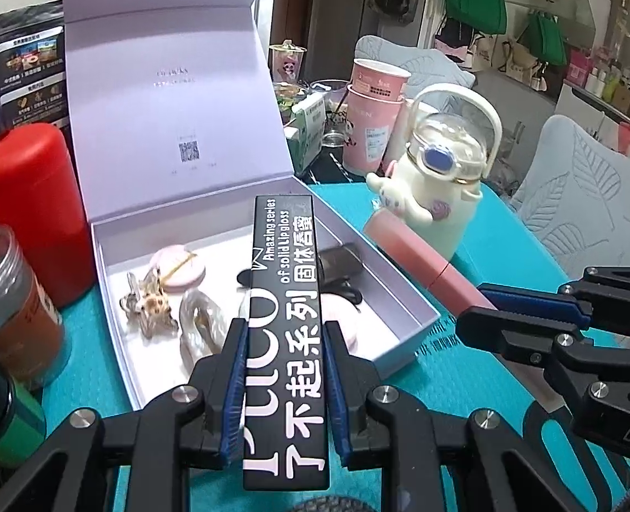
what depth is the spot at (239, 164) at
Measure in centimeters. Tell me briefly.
33.1 cm or so.
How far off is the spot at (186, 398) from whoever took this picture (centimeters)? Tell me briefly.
Somewhere near 7.5 cm.
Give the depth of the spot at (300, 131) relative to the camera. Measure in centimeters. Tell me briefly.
I'd estimate 42.7 cm.
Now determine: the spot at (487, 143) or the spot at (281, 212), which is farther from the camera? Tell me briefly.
The spot at (487, 143) is further.
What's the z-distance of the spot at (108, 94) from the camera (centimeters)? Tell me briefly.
Approximately 25.4 cm.
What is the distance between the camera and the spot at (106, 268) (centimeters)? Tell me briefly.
I'd estimate 28.7 cm.
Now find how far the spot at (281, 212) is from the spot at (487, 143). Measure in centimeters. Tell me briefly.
The distance is about 24.7 cm.
